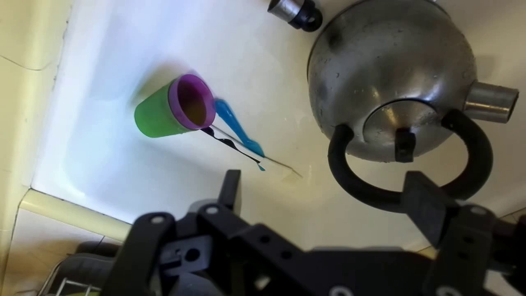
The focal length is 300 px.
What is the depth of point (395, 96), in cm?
29.1
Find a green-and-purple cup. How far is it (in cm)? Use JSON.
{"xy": [176, 112], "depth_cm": 39.5}
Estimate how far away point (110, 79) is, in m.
0.427
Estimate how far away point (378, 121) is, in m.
0.307
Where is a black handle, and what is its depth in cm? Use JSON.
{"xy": [382, 198], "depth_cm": 25.8}
